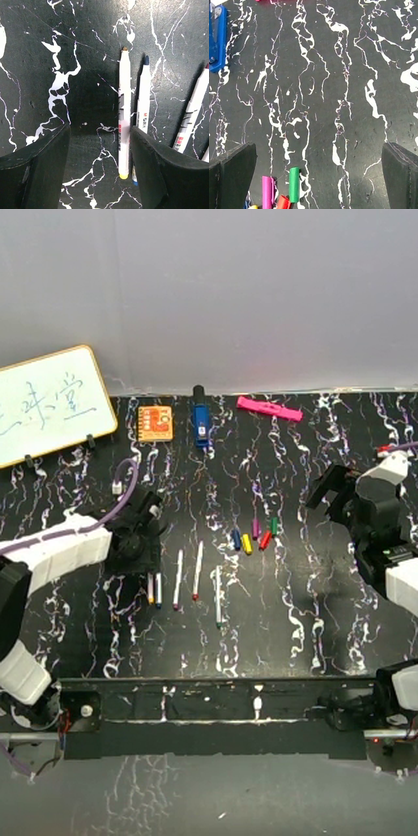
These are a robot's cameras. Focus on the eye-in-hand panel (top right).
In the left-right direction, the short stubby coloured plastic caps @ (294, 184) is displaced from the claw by 3.6 cm left.
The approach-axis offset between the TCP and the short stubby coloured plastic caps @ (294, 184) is 3.8 cm.
